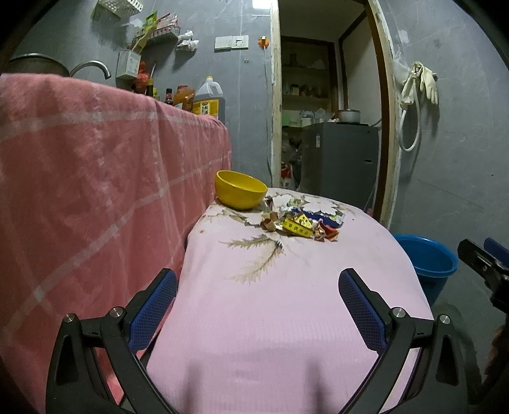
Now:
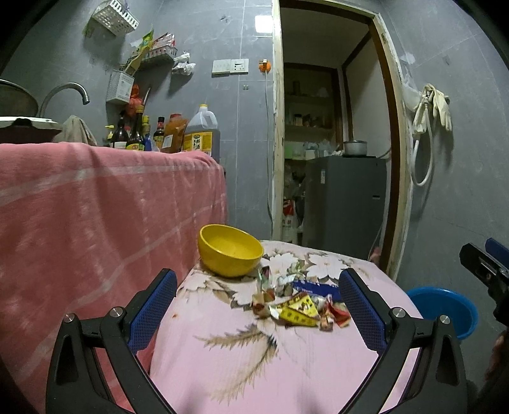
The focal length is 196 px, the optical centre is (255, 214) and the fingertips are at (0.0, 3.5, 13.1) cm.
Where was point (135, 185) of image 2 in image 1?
[177, 130]
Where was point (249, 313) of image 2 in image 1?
[259, 229]
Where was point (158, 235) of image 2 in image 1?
[189, 170]
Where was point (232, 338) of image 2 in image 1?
[248, 242]
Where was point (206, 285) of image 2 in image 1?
[224, 212]
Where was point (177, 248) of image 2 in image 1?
[200, 185]
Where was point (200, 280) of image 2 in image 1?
[218, 210]
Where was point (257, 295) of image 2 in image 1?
[265, 214]
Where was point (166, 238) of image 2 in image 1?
[193, 173]
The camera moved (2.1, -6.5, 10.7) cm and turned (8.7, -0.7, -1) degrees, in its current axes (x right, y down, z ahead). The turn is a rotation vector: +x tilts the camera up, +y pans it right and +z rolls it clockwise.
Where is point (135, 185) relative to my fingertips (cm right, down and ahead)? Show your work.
Same point in image 1: (177, 130)
Lens distortion: too large to triangulate
Depth by eye ≈ 20.4 cm
Right of the camera ≈ -14.6 cm
Down from the camera ≈ -3.5 cm
Offset = (right, down, depth) - fingertips = (-14.6, -3.5, 20.4) - (0.0, 3.5, 13.1) = (-14.6, -7.0, 7.3) cm
Would the fingertips close on that exact spot? no
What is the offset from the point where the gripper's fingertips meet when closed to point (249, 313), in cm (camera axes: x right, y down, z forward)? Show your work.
Same point in image 1: (259, 229)
Lens distortion: too large to triangulate
Depth by eye ≈ 27.7 cm
Right of the camera ≈ -1.0 cm
Down from the camera ≈ 15.3 cm
Offset = (right, down, depth) - fingertips = (-1.0, 15.3, 27.7) - (0.0, 3.5, 13.1) = (-1.0, 11.8, 14.6) cm
Would the fingertips close on that exact spot? no
